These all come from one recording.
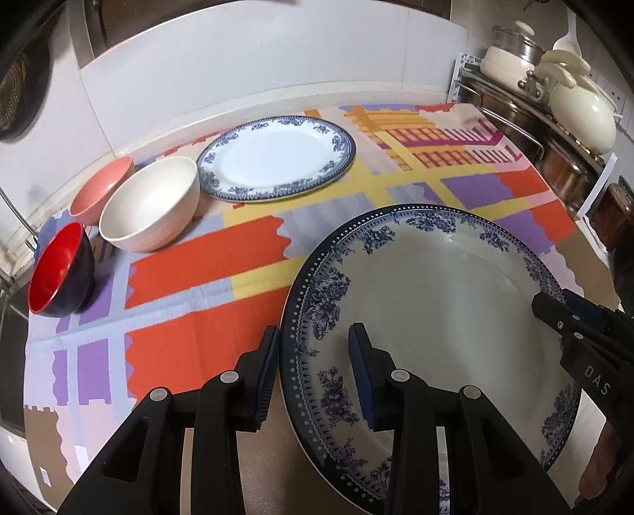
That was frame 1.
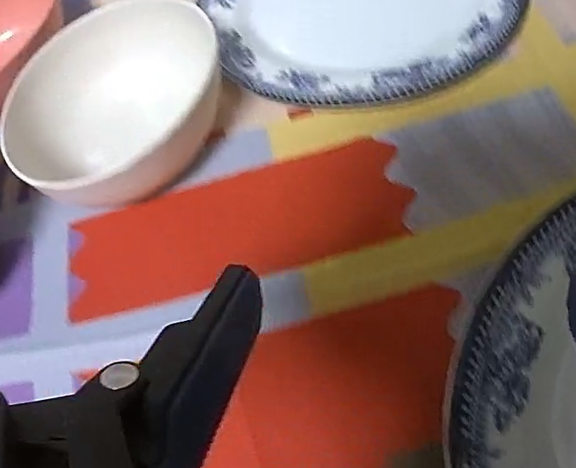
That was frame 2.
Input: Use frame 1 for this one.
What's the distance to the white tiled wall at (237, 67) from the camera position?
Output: around 27.3 cm
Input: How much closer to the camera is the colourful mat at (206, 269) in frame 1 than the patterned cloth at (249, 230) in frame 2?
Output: 4.0 cm
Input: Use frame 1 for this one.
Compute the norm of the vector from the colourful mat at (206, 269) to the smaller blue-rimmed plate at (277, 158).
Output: around 17.7 cm
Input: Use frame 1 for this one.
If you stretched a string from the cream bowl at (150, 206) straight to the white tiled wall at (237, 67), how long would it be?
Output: around 25.8 cm
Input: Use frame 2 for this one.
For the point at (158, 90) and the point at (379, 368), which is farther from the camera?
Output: the point at (158, 90)
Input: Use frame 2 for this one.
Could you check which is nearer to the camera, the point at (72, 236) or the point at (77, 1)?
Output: the point at (72, 236)
